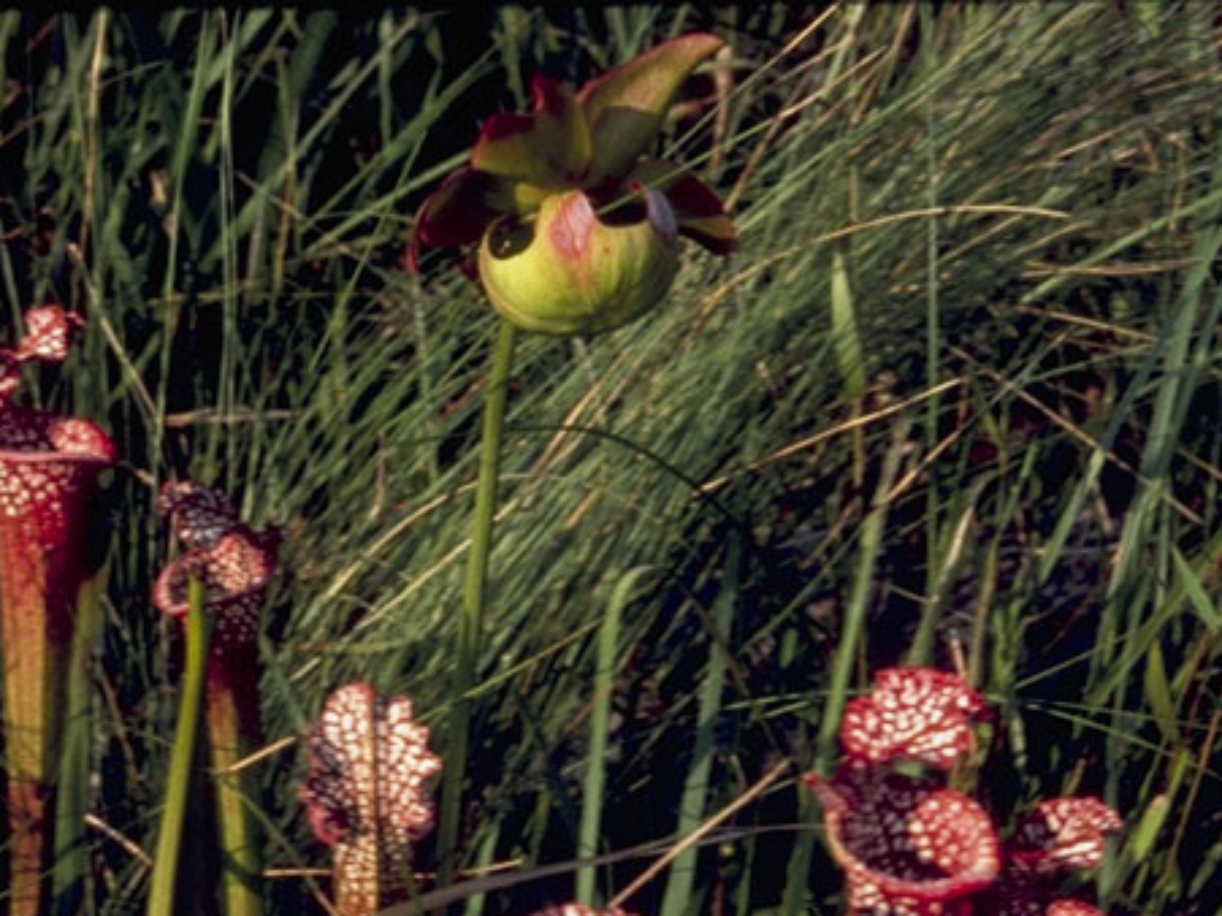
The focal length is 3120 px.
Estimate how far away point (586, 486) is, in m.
1.93
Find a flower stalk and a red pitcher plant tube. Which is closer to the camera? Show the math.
Flower stalk: at (556, 272), depth ≈ 130.1 cm
Red pitcher plant tube: at (231, 735), depth ≈ 152.9 cm
Compare the depths: 130.1 < 152.9
Closer: flower stalk
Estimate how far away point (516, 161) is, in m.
1.31
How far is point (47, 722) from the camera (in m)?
1.54
